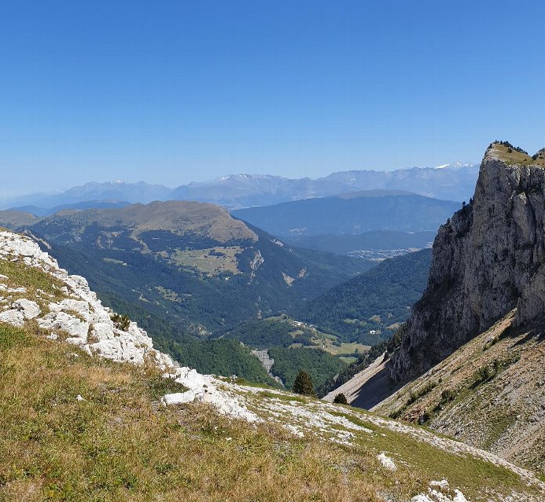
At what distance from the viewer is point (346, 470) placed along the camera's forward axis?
16170 millimetres

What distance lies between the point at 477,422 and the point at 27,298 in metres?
60.2

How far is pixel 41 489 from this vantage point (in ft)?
32.9

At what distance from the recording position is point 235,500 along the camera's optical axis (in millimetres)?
11836

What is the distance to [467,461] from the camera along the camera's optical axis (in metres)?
31.0

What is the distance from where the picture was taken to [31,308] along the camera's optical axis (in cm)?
2154

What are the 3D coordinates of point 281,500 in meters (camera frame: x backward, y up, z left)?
(-12.37, -7.42, -0.14)

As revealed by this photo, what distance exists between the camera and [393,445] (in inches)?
1099

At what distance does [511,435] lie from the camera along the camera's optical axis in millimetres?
55570

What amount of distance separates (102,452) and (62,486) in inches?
73.5

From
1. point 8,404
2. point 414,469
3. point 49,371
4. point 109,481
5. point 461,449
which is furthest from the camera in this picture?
point 461,449

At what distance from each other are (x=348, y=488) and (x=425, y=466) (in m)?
14.2

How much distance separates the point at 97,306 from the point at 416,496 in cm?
2305

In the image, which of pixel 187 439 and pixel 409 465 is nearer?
pixel 187 439

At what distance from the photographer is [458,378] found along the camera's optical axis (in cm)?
7877

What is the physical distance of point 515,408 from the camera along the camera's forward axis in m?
59.9

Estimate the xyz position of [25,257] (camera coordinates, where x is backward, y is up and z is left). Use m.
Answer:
(-31.78, -0.59, 21.03)

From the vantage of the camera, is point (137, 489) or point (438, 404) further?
point (438, 404)

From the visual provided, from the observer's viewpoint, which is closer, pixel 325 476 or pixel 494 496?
pixel 325 476

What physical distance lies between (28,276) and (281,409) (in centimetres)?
2069

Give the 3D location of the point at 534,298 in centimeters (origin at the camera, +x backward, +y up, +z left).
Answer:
(-8119, -848, -4434)

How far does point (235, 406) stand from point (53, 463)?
9995 millimetres

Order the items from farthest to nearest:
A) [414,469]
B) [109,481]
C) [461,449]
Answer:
[461,449] > [414,469] > [109,481]
